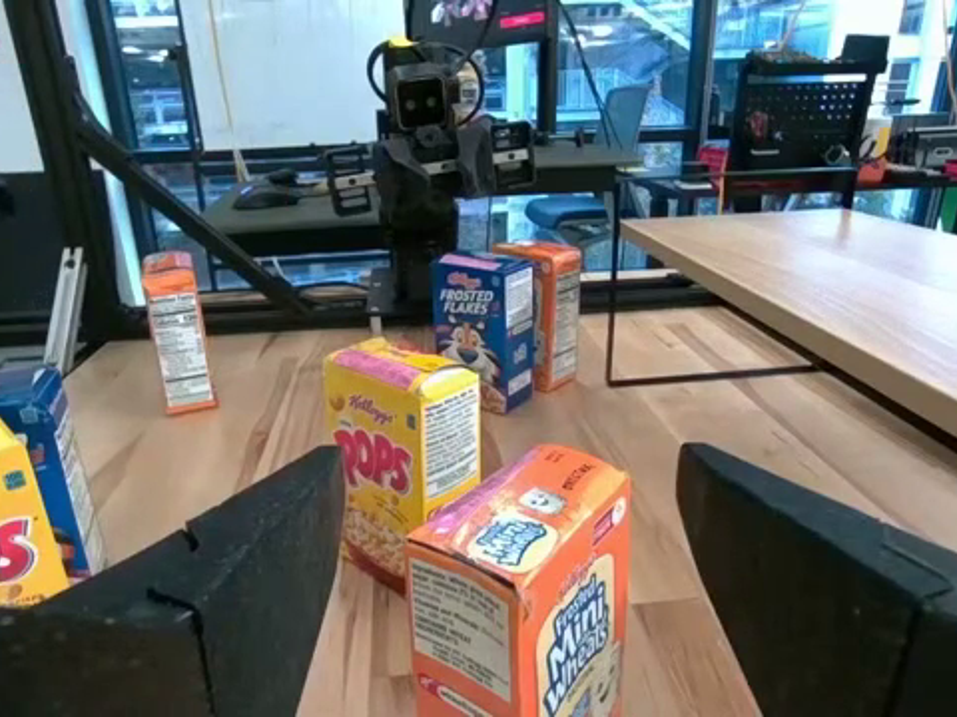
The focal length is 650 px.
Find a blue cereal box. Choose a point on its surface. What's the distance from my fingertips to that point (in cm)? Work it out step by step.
Where the fingertips would meet: pixel (519, 469), depth ≈ 10.9 cm
Blue cereal box: pixel (481, 281), depth ≈ 49.9 cm
Ahead = object depth − fingertip depth = 49.9 − 10.9 = 39.0 cm
Right of the fingertips ≈ 0.9 cm
Down from the fingertips ≈ -7.9 cm
Total distance = √(ahead² + right² + down²) = √(39.0² + 0.9² + (-7.9)²) = 39.8 cm
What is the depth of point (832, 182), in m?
2.271
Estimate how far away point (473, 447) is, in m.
0.321
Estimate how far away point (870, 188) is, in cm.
236.1
